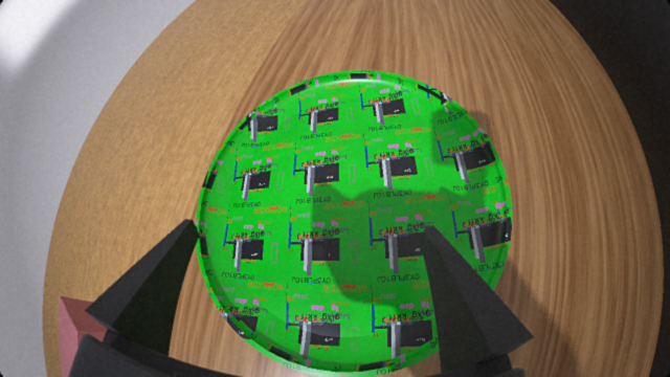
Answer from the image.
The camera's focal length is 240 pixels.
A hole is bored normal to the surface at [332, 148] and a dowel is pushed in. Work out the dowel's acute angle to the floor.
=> About 90°.
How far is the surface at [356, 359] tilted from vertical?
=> About 57°.
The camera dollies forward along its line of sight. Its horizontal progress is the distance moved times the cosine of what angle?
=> About 64°.
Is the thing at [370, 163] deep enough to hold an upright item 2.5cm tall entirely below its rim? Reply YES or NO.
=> NO.
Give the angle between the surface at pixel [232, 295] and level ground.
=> About 28°.
